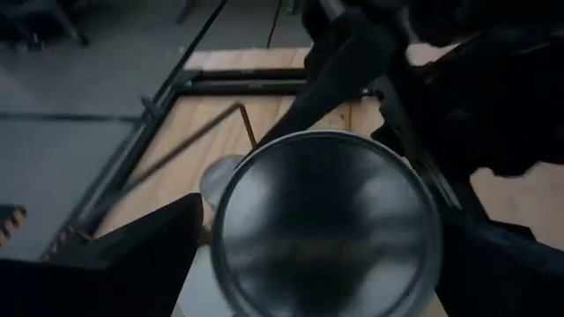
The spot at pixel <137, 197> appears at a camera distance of 0.485 m.
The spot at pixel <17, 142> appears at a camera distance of 2.150 m.
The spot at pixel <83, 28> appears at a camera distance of 3.325 m.
